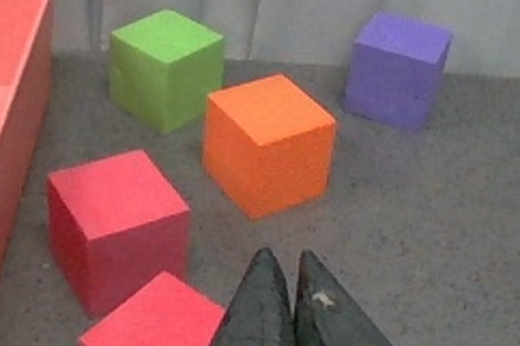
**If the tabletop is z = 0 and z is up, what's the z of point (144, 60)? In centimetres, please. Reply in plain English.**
Its height is 5 centimeters.

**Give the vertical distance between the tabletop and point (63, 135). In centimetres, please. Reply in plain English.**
Its height is 0 centimeters.

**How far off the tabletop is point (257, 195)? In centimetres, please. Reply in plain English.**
Its height is 2 centimeters.

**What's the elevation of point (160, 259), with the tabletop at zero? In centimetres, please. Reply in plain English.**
It's 3 centimeters up.

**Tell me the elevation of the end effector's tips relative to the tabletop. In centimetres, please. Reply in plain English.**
The tips are 28 centimeters up.

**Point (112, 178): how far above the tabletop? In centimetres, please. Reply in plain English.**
Its height is 6 centimeters.

